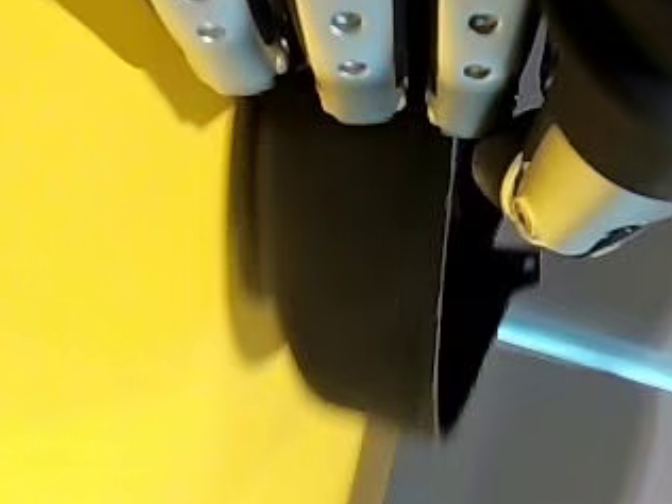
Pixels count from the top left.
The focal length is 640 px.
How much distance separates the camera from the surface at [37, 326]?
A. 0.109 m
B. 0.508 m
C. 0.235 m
A.
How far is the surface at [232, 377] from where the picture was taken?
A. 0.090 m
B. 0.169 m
B.
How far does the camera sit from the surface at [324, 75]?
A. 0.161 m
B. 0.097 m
B.
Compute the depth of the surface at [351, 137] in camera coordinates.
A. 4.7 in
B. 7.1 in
A.
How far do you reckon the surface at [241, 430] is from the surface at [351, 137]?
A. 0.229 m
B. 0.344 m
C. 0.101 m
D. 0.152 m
C.
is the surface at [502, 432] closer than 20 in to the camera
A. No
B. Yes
A.
